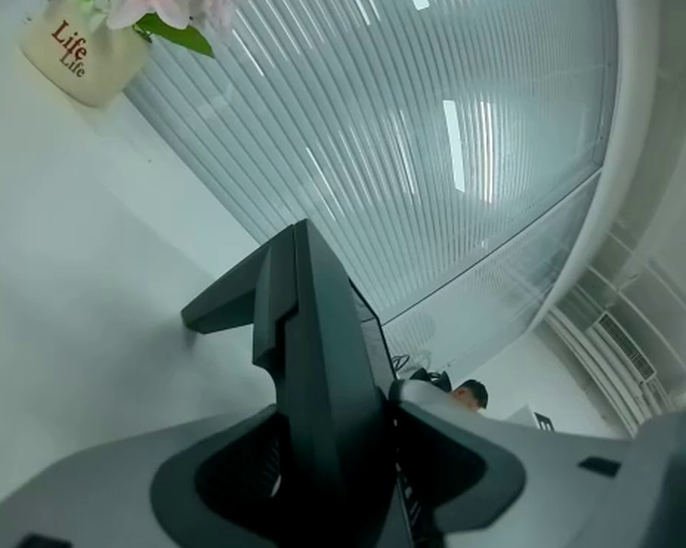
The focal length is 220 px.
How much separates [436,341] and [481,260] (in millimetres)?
539

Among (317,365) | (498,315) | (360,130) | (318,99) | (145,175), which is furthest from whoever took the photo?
(498,315)

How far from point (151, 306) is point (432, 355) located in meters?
1.354

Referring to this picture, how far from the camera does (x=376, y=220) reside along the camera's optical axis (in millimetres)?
494

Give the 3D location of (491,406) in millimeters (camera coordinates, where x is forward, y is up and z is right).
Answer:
(1862, -1373, 1586)

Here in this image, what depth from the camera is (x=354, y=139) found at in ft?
1.198

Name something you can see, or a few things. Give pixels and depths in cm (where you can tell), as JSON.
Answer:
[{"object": "telephone", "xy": [308, 344], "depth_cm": 9.3}, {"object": "pot", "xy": [86, 45]}]

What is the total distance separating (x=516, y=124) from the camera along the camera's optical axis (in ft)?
1.432

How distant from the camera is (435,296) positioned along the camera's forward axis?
0.781m

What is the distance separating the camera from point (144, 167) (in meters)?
0.173

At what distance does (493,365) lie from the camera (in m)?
2.111

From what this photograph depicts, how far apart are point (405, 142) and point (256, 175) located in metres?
0.283

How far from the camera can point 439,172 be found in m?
0.464

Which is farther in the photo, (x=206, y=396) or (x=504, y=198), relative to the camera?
(x=504, y=198)

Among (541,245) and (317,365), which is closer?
(317,365)

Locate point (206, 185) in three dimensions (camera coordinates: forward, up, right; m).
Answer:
(0.318, 0.148, -0.219)

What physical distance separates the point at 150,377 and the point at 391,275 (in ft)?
1.957

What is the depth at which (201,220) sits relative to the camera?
0.245m
